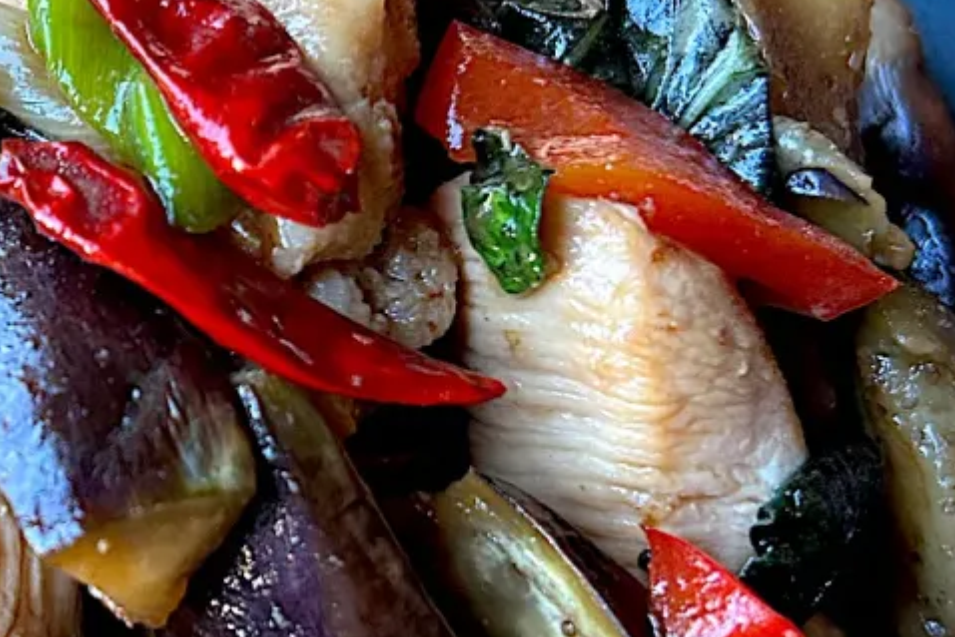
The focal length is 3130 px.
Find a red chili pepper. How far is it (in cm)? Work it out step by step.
Location: (216, 280)
Endpoints: (0, 158), (486, 398)
Size in the image = √((486 − 0)² + (398 − 158)²) = 542 px
Actual size ≈ 4.2 cm
Distance = focal length × actual size ÷ size in the image = 3130 × 4.2 ÷ 542 = 24.3 cm
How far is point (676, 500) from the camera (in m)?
0.25
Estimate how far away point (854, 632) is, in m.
0.26
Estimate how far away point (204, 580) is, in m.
0.24
